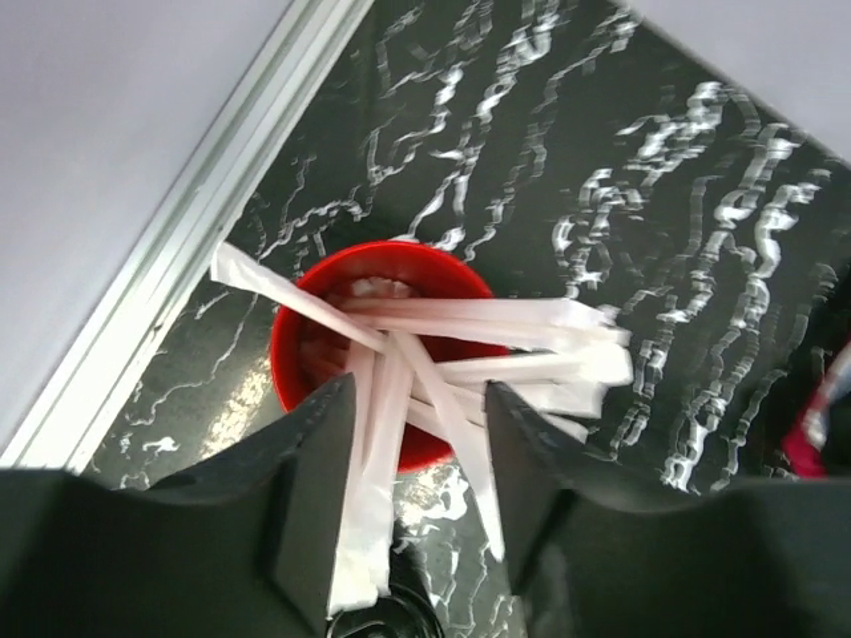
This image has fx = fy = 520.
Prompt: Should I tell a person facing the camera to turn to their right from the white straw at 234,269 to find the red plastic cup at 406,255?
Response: no

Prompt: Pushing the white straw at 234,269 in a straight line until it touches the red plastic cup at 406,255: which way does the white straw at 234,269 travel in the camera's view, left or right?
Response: right

